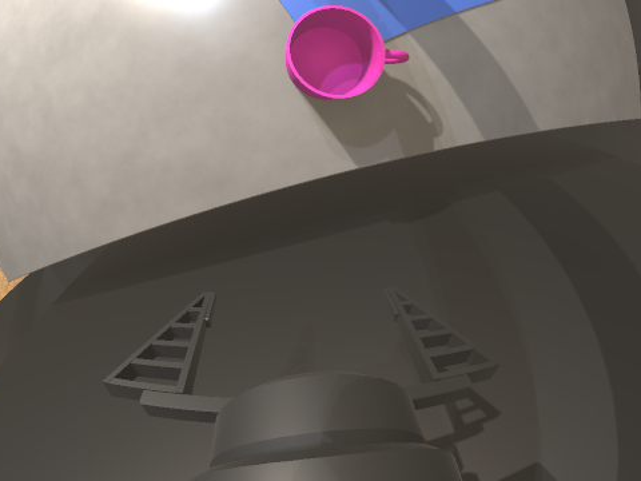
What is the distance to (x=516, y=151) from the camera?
65.4cm

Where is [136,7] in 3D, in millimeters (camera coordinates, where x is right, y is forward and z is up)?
(-210, 229, 288)

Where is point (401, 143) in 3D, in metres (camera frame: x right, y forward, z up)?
(0.104, 0.350, 0.120)

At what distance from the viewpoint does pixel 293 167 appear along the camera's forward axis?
348 mm

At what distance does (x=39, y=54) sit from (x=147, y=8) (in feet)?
0.614

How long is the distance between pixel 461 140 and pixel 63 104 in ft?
1.789

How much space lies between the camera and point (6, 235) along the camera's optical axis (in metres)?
0.317

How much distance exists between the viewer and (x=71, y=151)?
0.290 meters

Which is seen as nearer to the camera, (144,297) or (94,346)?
(94,346)

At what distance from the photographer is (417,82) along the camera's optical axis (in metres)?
0.318

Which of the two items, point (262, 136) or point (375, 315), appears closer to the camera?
point (375, 315)

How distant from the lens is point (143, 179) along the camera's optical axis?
12.88 inches

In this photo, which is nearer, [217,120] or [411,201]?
[217,120]

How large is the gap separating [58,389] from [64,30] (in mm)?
494

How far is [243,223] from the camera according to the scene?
62.2 cm

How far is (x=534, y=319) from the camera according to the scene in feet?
0.738

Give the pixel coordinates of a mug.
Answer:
(337, 54)

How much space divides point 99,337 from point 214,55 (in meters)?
0.428
